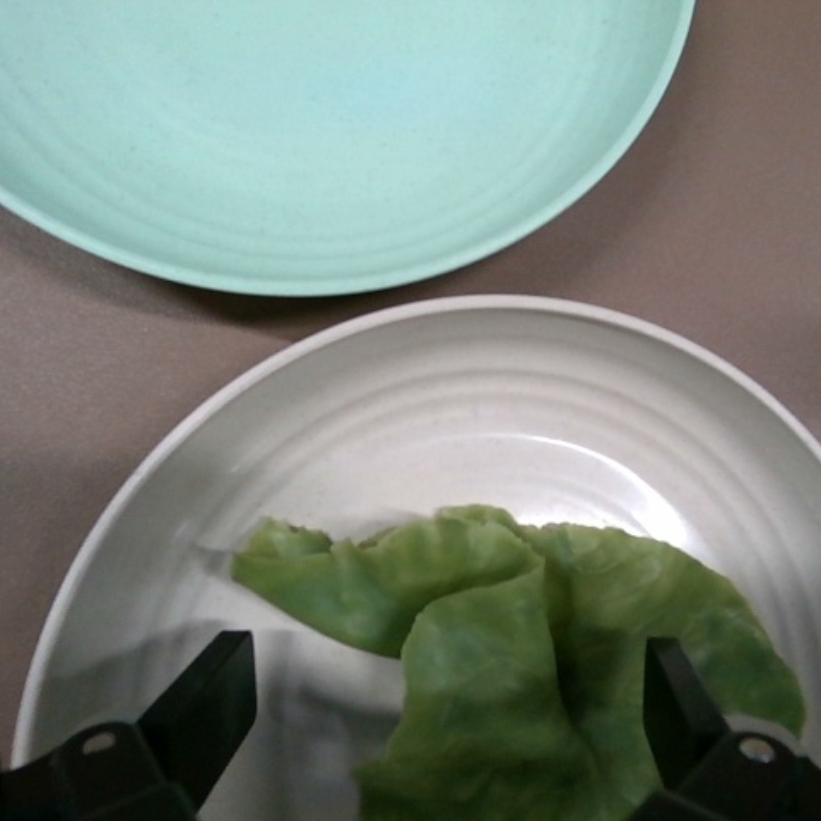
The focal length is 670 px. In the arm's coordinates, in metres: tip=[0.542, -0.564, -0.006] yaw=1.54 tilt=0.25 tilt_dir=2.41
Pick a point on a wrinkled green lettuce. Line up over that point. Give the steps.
Wrinkled green lettuce: at (532, 640)
Spot straight below the gripper: (451, 668)
Error right in the picture ≈ 0.015 m
Error up in the picture ≈ 0.011 m
Picture right, in the arm's axes = (cos(yaw), sin(yaw)) = (cos(1.54), sin(1.54)) = (0.031, 1.000)
Picture up, in the arm's axes = (-sin(yaw), cos(yaw)) = (-1.000, 0.031)
Move = error right × picture right + error up × picture up = 0.015 × (0.031, 1.000) + 0.011 × (-1.000, 0.031) = (-0.011, 0.015) m
New position = tip + move = (0.542, -0.564) + (-0.011, 0.015) = (0.531, -0.549) m
Length of the move = √((-0.011)² + 0.015²) = 0.019 m
Already lined up (within 0.02 m)? 0.019 < 0.02, so yes
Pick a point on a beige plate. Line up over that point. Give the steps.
Beige plate: at (505, 385)
Spot straight below the gripper: (451, 668)
Error right in the picture ≈ 0.013 m
Error up in the picture ≈ 0.069 m
Picture right, in the arm's axes = (cos(yaw), sin(yaw)) = (cos(1.54), sin(1.54)) = (0.031, 1.000)
Picture up, in the arm's axes = (-sin(yaw), cos(yaw)) = (-1.000, 0.031)
Move = error right × picture right + error up × picture up = 0.013 × (0.031, 1.000) + 0.069 × (-1.000, 0.031) = (-0.069, 0.015) m
New position = tip + move = (0.542, -0.564) + (-0.069, 0.015) = (0.473, -0.549) m
Length of the move = √((-0.069)² + 0.015²) = 0.071 m
Already lined up (within 0.02 m)? 0.071 ≥ 0.02, so no
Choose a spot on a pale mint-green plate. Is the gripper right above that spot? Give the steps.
Pale mint-green plate: at (315, 139)
Spot straight below the gripper: (451, 668)
Error right in the picture ≈ -0.033 m
Error up in the picture ≈ 0.131 m
Picture right, in the arm's axes = (cos(yaw), sin(yaw)) = (cos(1.54), sin(1.54)) = (0.031, 1.000)
Picture up, in the arm's axes = (-sin(yaw), cos(yaw)) = (-1.000, 0.031)
Move = error right × picture right + error up × picture up = -0.033 × (0.031, 1.000) + 0.131 × (-1.000, 0.031) = (-0.132, -0.029) m
New position = tip + move = (0.542, -0.564) + (-0.132, -0.029) = (0.410, -0.593) m
Length of the move = √((-0.132)² + (-0.029)²) = 0.135 m
Lined up (within 0.02 m)? 0.135 ≥ 0.02, so no
